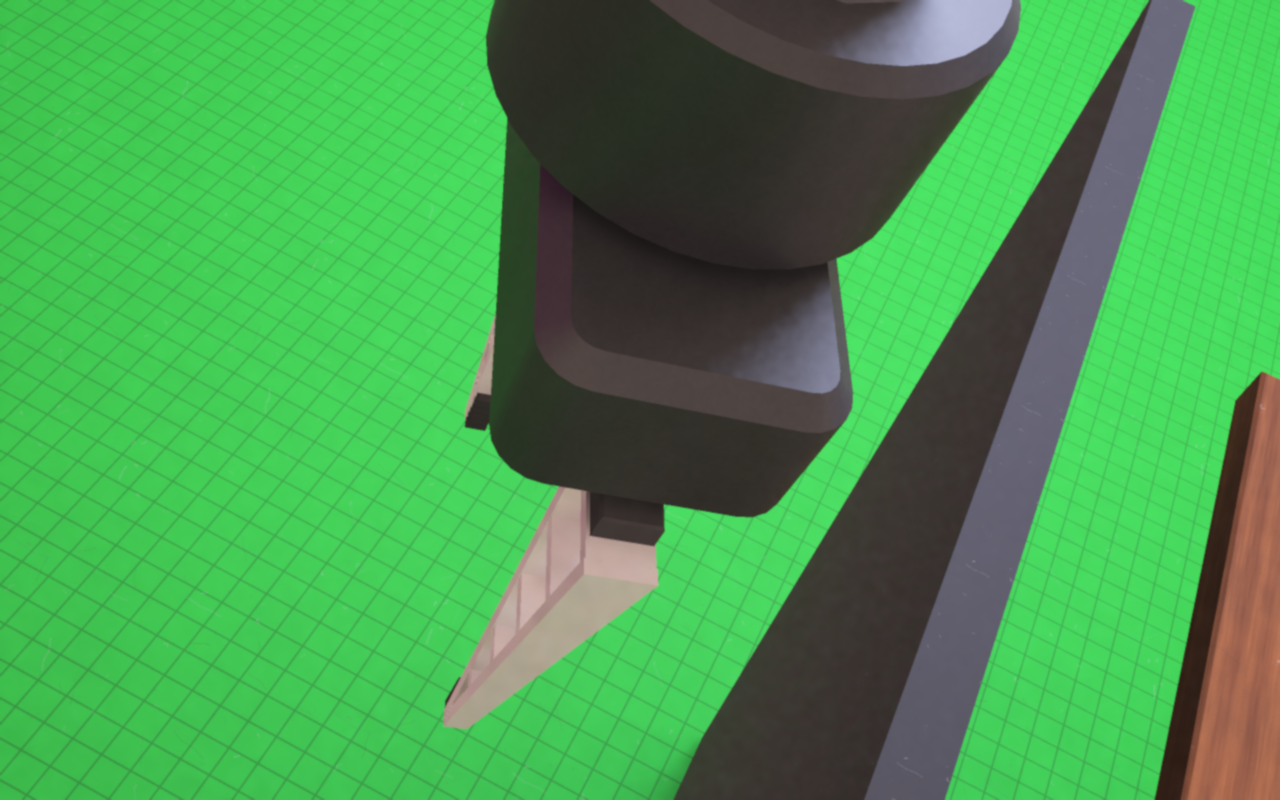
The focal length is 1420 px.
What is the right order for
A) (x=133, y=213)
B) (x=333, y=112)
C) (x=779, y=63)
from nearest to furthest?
(x=779, y=63) → (x=133, y=213) → (x=333, y=112)

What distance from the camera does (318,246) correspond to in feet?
5.080

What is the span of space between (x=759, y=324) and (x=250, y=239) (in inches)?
55.24

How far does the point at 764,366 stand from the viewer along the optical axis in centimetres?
20.5

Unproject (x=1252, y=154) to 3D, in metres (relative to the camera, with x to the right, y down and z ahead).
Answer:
(0.894, -0.358, 2.068)

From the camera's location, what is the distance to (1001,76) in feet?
6.707

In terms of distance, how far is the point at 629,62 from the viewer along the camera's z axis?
0.187 m

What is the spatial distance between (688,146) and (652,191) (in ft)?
0.034

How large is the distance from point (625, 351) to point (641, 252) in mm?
19

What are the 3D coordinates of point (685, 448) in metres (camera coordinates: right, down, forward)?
(0.007, 0.007, 0.209)

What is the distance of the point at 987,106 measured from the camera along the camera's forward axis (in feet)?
6.533

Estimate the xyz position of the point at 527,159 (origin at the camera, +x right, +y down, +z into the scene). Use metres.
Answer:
(-0.018, -0.039, 0.230)

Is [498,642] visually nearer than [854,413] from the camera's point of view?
Yes

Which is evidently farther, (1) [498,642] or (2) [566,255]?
(1) [498,642]

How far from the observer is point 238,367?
56.11 inches

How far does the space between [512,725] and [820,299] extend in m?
1.091

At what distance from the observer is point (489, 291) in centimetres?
156.5

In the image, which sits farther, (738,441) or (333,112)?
(333,112)

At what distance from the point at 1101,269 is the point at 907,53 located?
36.7 cm

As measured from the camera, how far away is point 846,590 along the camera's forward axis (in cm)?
68.2

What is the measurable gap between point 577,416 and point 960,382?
469 millimetres

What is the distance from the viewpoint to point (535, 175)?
0.724 ft

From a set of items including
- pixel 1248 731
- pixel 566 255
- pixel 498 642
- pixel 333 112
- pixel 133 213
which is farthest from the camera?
pixel 333 112
